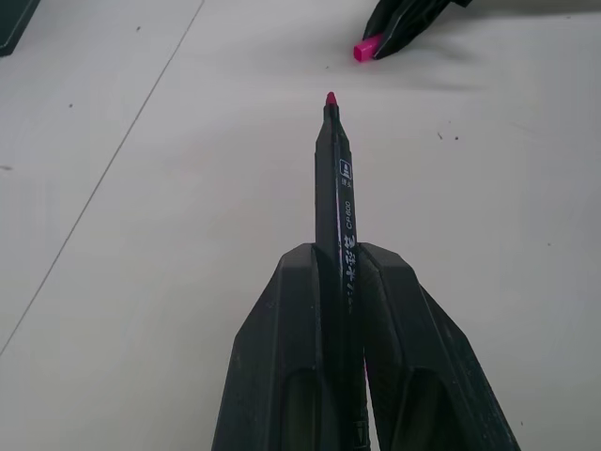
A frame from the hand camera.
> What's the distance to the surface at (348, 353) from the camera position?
Around 0.078 m.
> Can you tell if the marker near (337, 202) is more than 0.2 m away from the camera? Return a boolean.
False
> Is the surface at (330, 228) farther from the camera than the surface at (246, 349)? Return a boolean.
True
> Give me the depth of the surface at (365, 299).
0.080 m.
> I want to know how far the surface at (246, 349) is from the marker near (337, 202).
0.046 m or so.
